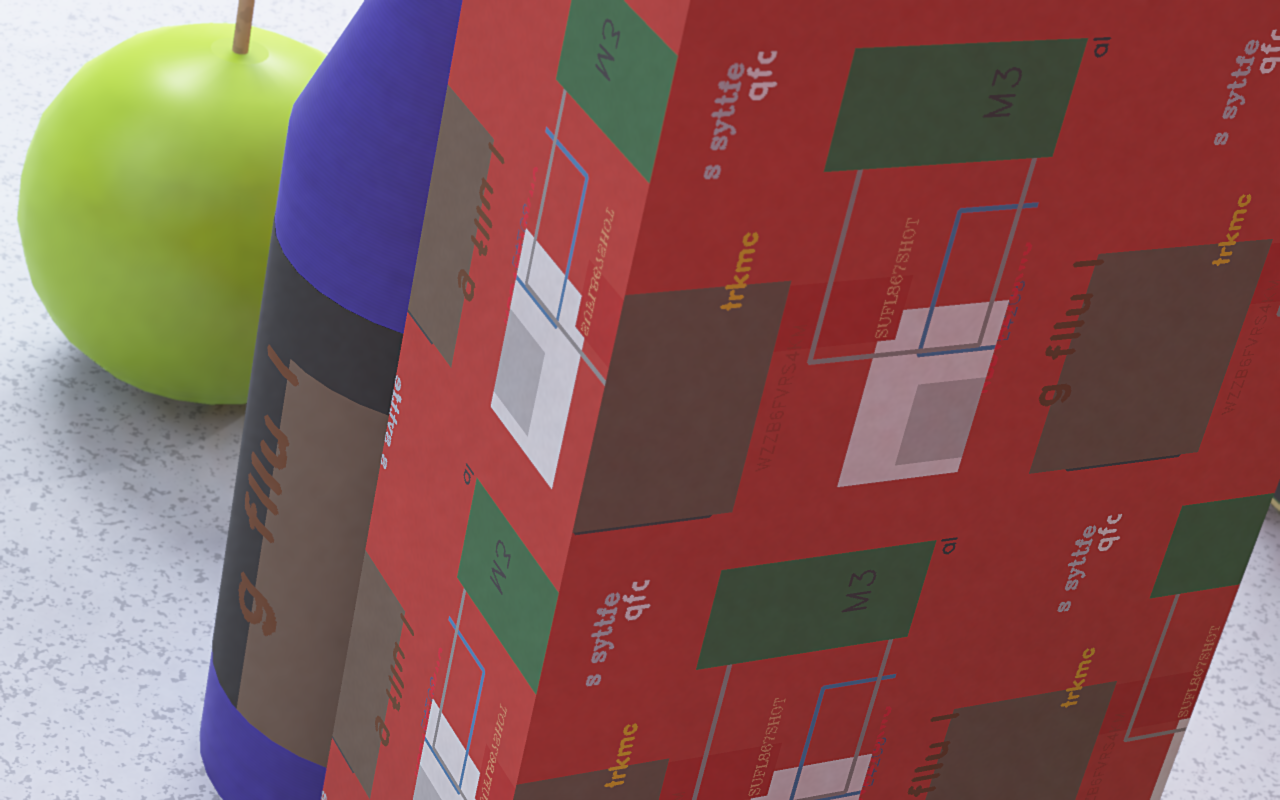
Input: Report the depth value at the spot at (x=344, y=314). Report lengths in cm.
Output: approx. 33.1 centimeters
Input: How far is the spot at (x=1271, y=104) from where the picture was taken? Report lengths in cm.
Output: approx. 29.8 centimeters
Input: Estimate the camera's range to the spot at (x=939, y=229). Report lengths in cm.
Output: approx. 28.6 centimeters
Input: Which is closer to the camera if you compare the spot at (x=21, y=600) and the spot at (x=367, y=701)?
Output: the spot at (x=367, y=701)
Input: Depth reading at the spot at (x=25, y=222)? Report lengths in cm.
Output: approx. 43.3 centimeters
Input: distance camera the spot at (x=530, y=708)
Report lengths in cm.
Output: approx. 29.9 centimeters
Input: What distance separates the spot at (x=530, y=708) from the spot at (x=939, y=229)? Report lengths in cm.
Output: approx. 6.4 centimeters
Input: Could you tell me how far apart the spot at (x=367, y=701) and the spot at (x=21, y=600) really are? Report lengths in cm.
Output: approx. 8.4 centimeters
